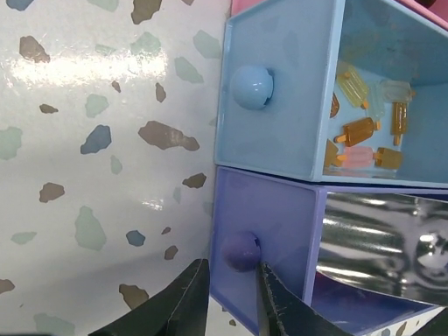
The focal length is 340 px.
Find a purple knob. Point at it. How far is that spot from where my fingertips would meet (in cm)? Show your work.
Where the fingertips would meet: at (231, 266), depth ~ 14.8 cm
Purple knob: at (240, 246), depth ~ 15.4 cm
Ahead = object depth - fingertip depth = 15.4 - 14.8 = 0.6 cm
Right of the fingertips ~ 0.3 cm
Down from the fingertips ~ -0.8 cm
Straight-line distance = sqrt(ahead**2 + right**2 + down**2) = sqrt(0.6**2 + 0.3**2 + (-0.8)**2) = 1.0 cm
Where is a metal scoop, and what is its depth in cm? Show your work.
Pixel: (409, 247)
Edge pixels: (415, 300), (432, 199)
Span in the image = sqrt((432 - 415)**2 + (300 - 199)**2) = 102 px
True span ~ 5.6 cm
Depth = focal length * true span / span in the image = 340 * 5.6 / 102 = 18.7 cm
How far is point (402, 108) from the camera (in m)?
0.252
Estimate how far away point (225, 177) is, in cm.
17.7
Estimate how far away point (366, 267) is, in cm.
18.7
